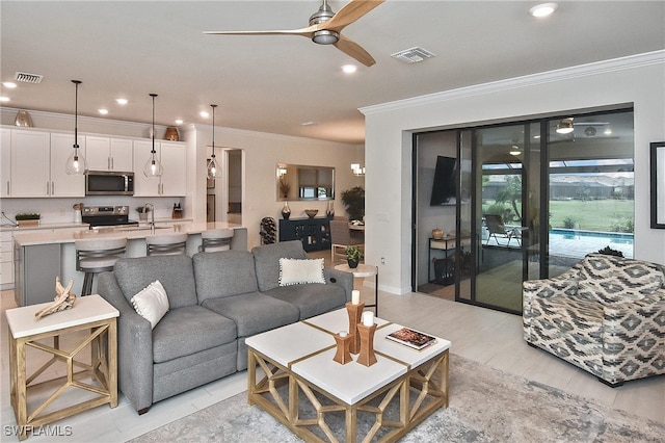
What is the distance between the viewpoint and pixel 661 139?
3385 mm

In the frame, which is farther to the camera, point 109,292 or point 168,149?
point 168,149

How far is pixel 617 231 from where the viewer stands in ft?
12.9

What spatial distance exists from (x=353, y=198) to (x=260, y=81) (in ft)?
18.6

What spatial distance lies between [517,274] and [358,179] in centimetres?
608

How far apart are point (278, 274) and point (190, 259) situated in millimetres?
884

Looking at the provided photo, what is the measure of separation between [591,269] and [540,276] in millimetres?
833

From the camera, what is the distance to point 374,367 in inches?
88.0

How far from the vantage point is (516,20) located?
2787 mm

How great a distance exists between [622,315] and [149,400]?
132 inches

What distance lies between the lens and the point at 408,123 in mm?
5285

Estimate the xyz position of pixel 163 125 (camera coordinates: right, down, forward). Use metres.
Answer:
(-3.15, -1.79, 7.25)

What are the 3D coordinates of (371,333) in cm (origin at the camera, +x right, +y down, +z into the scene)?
(23, 65, 225)

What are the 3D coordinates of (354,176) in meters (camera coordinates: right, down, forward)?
(0.59, -1.19, 10.23)

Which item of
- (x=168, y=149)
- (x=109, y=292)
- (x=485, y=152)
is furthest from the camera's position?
(x=168, y=149)

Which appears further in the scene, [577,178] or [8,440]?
[577,178]

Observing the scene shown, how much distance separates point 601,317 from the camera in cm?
305

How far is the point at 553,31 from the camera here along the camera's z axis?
298 cm

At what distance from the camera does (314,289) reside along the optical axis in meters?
3.78

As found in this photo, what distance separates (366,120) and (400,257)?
2.09 m

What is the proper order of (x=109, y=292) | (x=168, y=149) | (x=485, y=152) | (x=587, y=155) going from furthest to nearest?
1. (x=168, y=149)
2. (x=485, y=152)
3. (x=587, y=155)
4. (x=109, y=292)

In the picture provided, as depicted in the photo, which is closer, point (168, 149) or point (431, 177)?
point (431, 177)

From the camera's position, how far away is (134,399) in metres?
2.49
